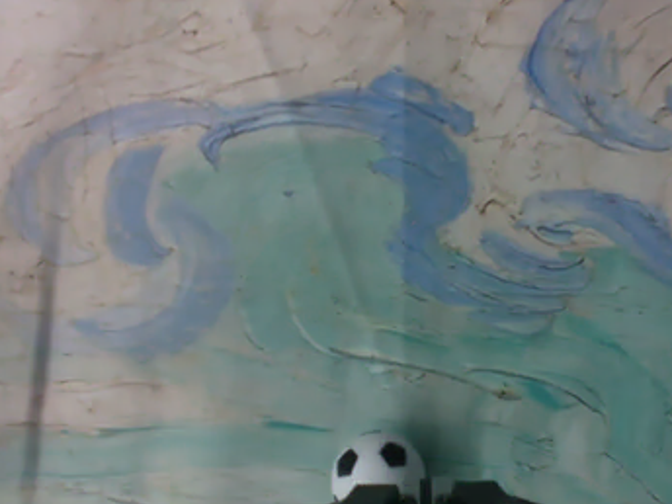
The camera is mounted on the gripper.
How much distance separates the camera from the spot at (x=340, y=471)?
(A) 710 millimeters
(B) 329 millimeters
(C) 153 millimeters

(B) 329 millimeters

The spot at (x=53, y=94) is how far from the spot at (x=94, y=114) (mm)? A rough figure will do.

19 millimeters

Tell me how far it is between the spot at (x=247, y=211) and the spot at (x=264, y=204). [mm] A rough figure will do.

8 millimeters

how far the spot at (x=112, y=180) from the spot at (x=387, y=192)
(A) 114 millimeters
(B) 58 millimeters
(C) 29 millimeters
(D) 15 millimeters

(A) 114 millimeters

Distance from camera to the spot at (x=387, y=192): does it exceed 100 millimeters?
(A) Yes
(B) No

(A) Yes

